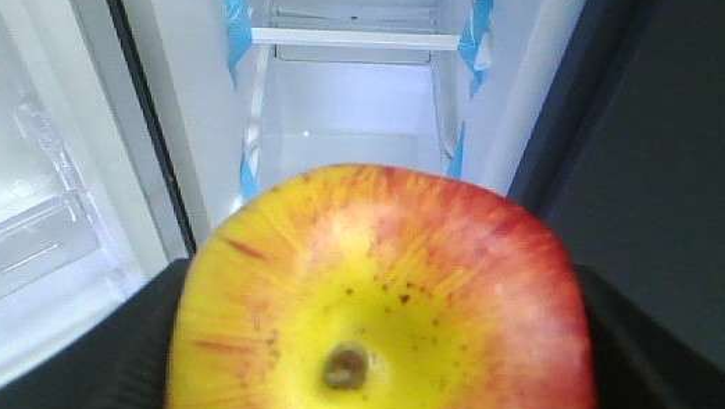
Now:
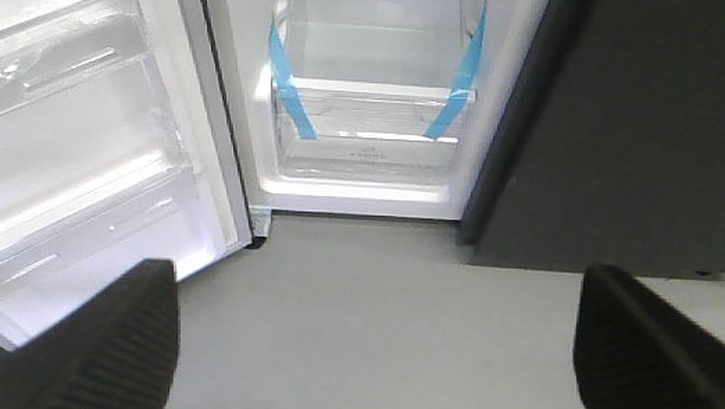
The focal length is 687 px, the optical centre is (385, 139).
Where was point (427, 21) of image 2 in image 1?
[405, 128]
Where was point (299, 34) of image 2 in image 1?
[272, 147]
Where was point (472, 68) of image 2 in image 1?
hidden
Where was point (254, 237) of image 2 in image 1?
hidden
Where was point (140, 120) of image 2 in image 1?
[98, 284]
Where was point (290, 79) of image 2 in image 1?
hidden
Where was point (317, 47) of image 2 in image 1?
[293, 160]
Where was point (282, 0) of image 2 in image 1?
[253, 128]
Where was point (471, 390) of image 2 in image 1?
out of view
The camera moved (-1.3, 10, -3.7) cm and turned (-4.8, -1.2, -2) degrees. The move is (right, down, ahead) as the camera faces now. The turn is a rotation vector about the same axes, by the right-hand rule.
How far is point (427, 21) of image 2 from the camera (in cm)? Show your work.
Same point in image 1: (405, 128)
Lens distortion: small
With the camera's turn undone = (405, 128) rotated by (4.8, 1.2, 2) degrees = (421, 71)
Parallax in y = 71 - 21 = 50 px
Pixels from centre = 71 - 139 = -68 px
Depth = (focal length * move down - pixels from centre * move ahead) / parallax = (687 * 10 - (-68) * (-3.7)) / 50 = (6870 - 251.6) / 50 = 6618.4 / 50 = 132.4 cm
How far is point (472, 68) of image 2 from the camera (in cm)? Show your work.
Same point in image 1: hidden, so can't triangulate
Estimated depth ≈ 99.2 cm
